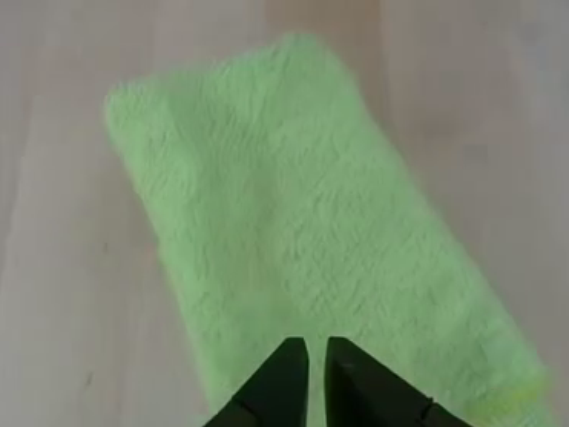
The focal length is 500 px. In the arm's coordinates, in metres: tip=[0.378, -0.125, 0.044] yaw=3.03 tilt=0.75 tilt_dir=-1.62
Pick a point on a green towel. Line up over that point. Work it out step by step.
Green towel: at (313, 252)
Where the gripper would land: (312, 400)
Gap right in the image ≈ 0.002 m
Gap up in the image ≈ 0.045 m
Image right, in the arm's axes = (cos(yaw), sin(yaw)) = (cos(3.03), sin(3.03)) = (-0.994, 0.111)
Image up, in the arm's axes = (-sin(yaw), cos(yaw)) = (-0.111, -0.994)
Move = gap right × image right + gap up × image up = 0.002 × (-0.994, 0.111) + 0.045 × (-0.111, -0.994) = (-0.007, -0.045) m
Goal = tip + move = (0.378, -0.125) + (-0.007, -0.045) = (0.371, -0.170) m
Distance to move = √((-0.007)² + (-0.045)²) = 0.046 m
Already lined up (within 0.02 m)? 0.046 ≥ 0.02, so no
